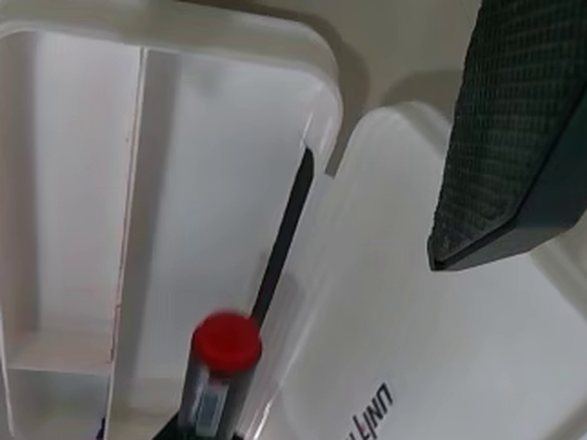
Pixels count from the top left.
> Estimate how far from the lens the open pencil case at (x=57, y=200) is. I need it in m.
I'd estimate 0.193 meters.
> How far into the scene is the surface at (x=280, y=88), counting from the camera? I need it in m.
It's roughly 0.178 meters from the lens.
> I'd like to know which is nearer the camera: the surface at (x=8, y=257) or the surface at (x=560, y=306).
The surface at (x=560, y=306).
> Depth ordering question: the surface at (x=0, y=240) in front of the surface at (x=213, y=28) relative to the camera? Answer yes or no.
No
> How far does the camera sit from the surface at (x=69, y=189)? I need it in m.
Somewhere near 0.190 meters.
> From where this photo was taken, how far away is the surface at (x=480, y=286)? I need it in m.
Maybe 0.163 meters.
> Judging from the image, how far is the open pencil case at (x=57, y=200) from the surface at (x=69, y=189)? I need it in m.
Roughly 0.006 meters.
